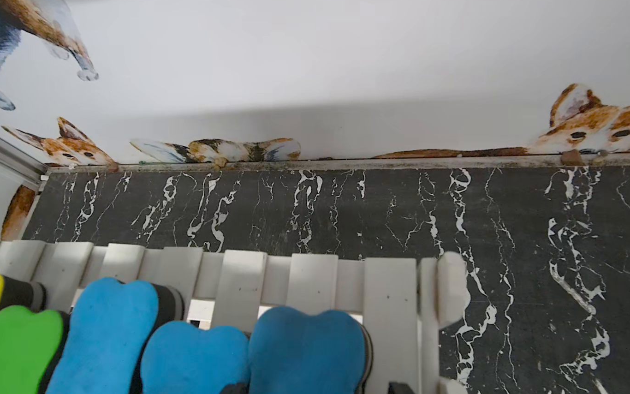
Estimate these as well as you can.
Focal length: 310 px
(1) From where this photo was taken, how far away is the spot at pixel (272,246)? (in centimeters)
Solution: 44.4
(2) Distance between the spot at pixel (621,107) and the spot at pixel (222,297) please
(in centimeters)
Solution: 47.9
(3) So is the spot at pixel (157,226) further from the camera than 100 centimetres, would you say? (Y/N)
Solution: N
